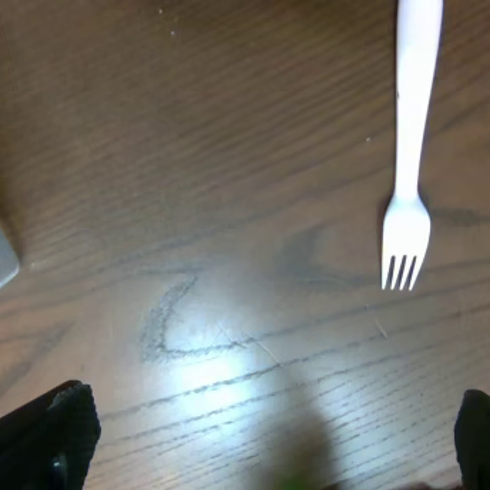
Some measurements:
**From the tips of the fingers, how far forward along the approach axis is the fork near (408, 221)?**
~16.2 centimeters

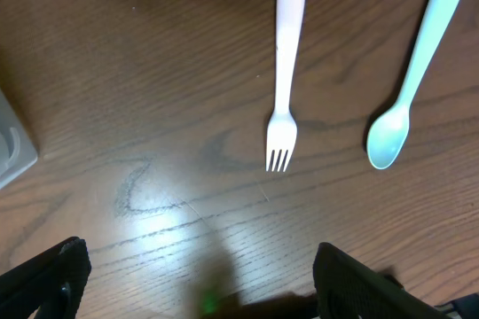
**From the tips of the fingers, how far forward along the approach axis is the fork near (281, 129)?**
~16.2 centimeters

